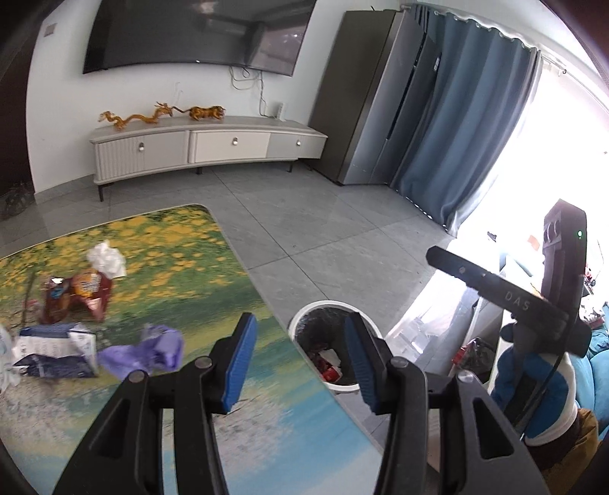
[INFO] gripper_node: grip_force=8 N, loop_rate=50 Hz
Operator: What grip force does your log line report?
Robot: The log line reports a grip force of 8 N.
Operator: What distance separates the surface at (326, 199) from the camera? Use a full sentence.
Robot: The distance between the lens and the surface at (326, 199) is 173.2 cm.
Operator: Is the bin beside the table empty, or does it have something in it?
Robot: It has some trash in it.
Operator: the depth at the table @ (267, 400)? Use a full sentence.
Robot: The camera depth at the table @ (267, 400) is 21.2 cm.
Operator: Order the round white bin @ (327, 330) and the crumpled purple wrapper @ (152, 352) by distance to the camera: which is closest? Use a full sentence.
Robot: Of the round white bin @ (327, 330) and the crumpled purple wrapper @ (152, 352), the shallower in depth is the crumpled purple wrapper.
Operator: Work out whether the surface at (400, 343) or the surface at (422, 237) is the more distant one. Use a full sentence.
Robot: Comparing how far the surface at (400, 343) and the surface at (422, 237) are from the camera, the farther is the surface at (422, 237).
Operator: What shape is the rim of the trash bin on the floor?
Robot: The rim of the bin is round.
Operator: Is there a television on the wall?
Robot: Yes, there is.
